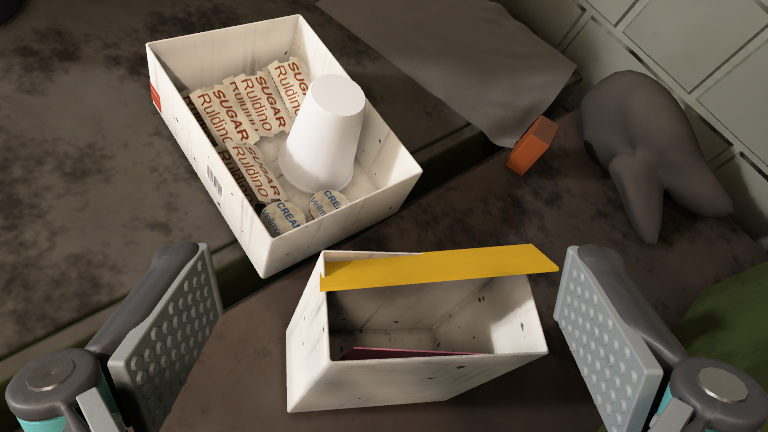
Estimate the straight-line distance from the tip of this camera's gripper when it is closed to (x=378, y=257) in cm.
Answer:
13.2

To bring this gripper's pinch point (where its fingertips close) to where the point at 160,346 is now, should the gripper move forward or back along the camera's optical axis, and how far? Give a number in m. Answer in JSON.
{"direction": "back", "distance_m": 0.031}

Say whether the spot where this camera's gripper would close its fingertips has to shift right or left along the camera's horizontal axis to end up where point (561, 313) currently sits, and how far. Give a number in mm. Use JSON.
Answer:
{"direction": "right", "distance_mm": 49}

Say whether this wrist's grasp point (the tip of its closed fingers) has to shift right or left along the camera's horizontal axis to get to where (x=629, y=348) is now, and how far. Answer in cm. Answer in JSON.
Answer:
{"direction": "right", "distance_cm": 4.8}

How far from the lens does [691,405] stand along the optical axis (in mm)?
83

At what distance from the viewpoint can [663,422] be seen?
8.0 cm

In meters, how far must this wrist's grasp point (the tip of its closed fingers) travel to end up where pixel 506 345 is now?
0.194

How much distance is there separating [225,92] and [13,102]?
0.167 meters

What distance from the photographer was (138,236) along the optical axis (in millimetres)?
369

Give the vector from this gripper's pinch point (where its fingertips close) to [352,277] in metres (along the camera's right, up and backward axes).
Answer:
(-0.017, -0.014, -0.110)

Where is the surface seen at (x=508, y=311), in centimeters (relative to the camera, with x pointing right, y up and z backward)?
(7.9, -6.0, -30.2)

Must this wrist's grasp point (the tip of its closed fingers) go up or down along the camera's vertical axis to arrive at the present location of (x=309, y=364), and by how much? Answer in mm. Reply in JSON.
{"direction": "down", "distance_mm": 66}

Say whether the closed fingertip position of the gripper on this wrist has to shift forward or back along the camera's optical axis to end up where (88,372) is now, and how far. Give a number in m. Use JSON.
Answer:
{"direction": "back", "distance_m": 0.046}

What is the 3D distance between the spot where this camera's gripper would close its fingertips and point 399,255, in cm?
13.3

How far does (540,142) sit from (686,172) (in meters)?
0.168

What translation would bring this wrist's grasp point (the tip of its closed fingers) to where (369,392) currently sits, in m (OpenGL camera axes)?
(-0.010, -0.095, -0.169)

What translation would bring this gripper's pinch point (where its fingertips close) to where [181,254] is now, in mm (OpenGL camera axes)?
(-53, 8, 13)

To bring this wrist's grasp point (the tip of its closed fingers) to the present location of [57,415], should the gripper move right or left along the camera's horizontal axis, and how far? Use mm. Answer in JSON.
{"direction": "left", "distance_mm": 59}

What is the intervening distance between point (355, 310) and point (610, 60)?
0.545 meters

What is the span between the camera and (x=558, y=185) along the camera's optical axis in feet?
1.788
